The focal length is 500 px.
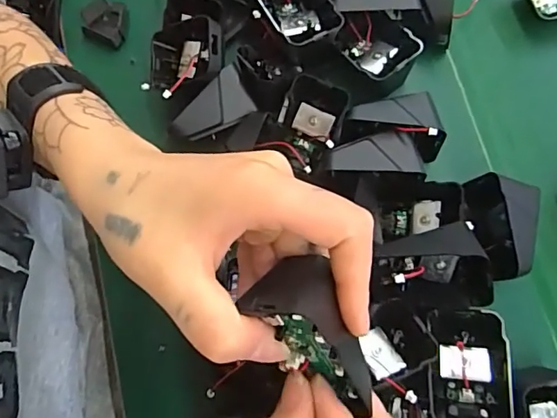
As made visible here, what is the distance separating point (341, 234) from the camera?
18.6 cm

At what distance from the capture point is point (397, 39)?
373 millimetres

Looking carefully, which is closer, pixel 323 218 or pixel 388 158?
pixel 323 218

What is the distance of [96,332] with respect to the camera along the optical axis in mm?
390

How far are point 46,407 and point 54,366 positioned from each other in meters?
0.025

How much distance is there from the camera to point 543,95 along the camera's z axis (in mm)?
404

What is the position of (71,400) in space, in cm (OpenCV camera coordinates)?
(-14.4, 13.1, 34.8)

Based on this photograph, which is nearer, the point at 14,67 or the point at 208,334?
the point at 208,334

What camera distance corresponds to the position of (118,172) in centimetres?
21.7

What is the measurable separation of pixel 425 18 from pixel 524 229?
0.541ft

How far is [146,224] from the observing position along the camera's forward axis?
197mm

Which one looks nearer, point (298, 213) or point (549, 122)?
point (298, 213)

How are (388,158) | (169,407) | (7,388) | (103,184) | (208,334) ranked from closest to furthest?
(208,334) → (103,184) → (7,388) → (388,158) → (169,407)

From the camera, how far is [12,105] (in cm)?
27.3

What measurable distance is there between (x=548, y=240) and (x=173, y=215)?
298 mm

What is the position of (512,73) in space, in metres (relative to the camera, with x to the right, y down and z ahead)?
(0.189, -0.110, 0.409)

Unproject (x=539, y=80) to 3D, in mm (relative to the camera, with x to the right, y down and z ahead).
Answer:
(210, -104, 408)

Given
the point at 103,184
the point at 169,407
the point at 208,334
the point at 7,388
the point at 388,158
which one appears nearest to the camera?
the point at 208,334

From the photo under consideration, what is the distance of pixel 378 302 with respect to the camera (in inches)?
12.43

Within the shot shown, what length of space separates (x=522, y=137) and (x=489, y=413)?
212 millimetres

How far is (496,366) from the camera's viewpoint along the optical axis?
0.305 m

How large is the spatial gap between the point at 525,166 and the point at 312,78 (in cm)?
18.1

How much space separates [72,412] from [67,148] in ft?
0.690
